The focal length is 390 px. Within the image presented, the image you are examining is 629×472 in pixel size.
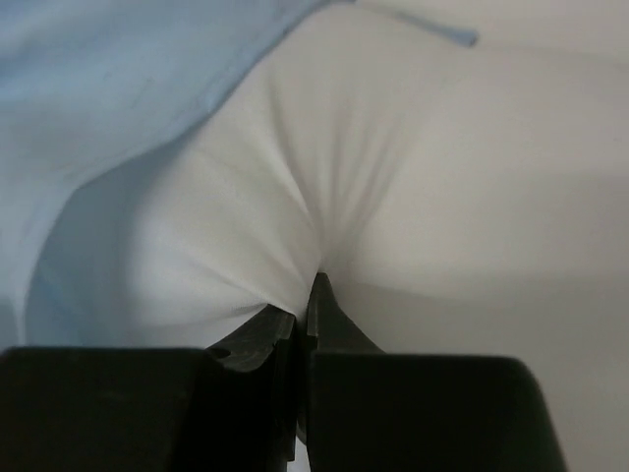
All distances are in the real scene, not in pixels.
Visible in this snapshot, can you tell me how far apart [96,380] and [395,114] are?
15.9cm

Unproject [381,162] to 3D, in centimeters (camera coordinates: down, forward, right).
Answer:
(-3.0, 16.6, 2.5)

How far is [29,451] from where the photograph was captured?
0.029 metres

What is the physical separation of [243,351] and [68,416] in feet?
0.155

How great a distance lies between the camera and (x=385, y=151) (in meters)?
0.167

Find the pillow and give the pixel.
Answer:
(413, 196)

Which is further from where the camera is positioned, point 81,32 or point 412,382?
point 81,32

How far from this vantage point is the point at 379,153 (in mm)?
166

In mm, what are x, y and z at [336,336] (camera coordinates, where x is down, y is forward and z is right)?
(23, 86, 3)

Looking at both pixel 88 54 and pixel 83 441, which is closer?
pixel 83 441

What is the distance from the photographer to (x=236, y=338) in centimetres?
8.3

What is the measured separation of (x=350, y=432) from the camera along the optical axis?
0.097 feet

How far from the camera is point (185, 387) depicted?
3.2cm

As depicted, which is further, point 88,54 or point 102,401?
point 88,54

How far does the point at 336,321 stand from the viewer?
0.315 ft

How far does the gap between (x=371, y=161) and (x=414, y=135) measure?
0.023 meters

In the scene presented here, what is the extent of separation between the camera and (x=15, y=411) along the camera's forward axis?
1.21 inches

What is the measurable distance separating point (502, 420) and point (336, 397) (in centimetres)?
1.3
